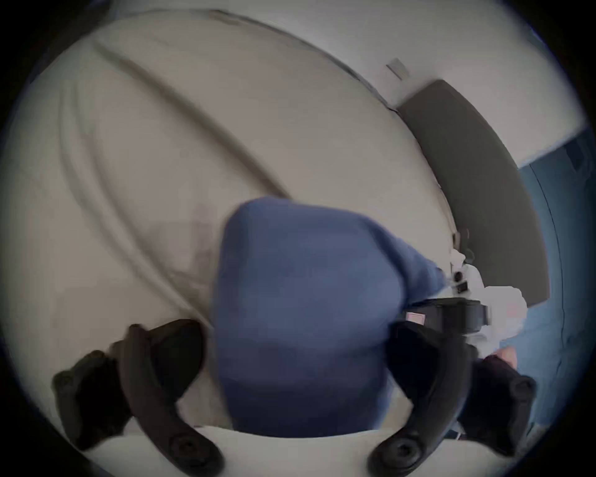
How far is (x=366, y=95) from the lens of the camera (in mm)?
457

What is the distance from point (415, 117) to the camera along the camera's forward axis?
867mm

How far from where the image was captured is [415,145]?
2.134 ft

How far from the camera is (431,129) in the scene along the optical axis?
2.518 ft

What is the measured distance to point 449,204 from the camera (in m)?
0.69

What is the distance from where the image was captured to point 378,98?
0.60 meters

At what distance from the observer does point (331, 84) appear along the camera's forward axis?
305mm
